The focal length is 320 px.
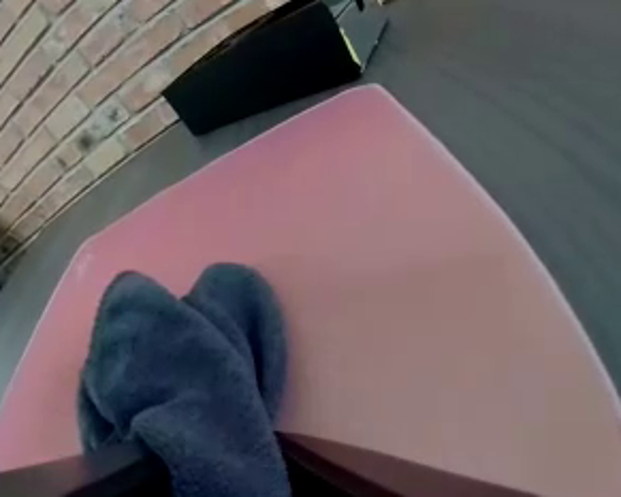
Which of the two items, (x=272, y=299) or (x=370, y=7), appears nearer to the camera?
(x=272, y=299)

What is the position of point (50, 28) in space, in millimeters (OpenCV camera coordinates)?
(-446, -421, 407)

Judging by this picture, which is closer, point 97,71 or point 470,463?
point 470,463

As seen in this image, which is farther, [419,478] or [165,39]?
[165,39]

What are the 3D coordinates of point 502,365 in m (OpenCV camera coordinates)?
(0.063, 0.036, 0.097)

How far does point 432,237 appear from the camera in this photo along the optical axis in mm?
144

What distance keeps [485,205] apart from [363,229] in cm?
5.7

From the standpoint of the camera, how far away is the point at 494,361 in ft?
0.326

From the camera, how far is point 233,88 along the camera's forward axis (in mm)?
351

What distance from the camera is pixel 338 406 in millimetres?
109

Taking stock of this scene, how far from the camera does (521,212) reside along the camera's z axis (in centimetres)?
13.2

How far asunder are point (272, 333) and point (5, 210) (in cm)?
93.5

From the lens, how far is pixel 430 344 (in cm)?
11.2

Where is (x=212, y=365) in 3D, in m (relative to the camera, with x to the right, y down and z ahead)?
(-0.032, 0.040, 0.100)

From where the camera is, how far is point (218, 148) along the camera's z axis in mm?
354

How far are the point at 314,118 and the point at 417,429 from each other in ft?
0.837

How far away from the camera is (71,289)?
0.940ft

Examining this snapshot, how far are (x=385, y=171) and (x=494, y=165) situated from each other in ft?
0.191

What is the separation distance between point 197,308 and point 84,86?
634mm

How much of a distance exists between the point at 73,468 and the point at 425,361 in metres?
0.111

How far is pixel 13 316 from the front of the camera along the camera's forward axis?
0.342 meters

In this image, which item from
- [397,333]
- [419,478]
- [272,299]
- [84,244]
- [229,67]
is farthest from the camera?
[84,244]

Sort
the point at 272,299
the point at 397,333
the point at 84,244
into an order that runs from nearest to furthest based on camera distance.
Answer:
the point at 397,333, the point at 272,299, the point at 84,244
